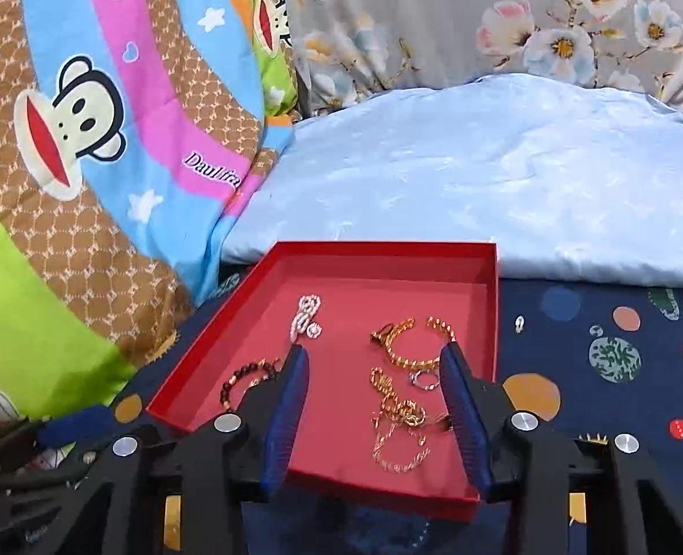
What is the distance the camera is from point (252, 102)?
665mm

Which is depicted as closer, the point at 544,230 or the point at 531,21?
the point at 544,230

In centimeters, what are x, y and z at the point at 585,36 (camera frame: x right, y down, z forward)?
(65.1, -66.0, 63.5)

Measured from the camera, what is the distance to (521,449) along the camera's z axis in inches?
2.48

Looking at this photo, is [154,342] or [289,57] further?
[289,57]

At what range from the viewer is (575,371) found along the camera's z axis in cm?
23.4

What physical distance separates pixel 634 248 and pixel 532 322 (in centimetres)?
14.9

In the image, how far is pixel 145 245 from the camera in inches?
17.47

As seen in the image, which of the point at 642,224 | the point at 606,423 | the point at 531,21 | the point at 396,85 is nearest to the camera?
the point at 606,423

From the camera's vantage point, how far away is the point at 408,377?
0.905ft

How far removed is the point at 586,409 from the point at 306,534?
0.703 feet

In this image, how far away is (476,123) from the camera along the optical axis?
27.32 inches

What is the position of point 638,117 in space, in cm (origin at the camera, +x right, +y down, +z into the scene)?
(75.5, -41.2, 61.2)

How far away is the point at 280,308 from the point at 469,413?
31.8 cm

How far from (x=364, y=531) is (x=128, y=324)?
12.94 inches

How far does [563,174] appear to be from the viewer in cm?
43.8

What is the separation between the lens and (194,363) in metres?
0.285

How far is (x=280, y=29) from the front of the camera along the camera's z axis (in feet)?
2.603

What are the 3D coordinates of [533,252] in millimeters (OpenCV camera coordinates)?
(188, -24, 315)

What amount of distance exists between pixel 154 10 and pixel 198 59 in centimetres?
15.4

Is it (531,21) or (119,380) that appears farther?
(531,21)

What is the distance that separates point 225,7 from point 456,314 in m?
0.796

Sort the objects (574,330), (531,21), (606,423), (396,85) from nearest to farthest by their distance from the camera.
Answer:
1. (606,423)
2. (574,330)
3. (531,21)
4. (396,85)
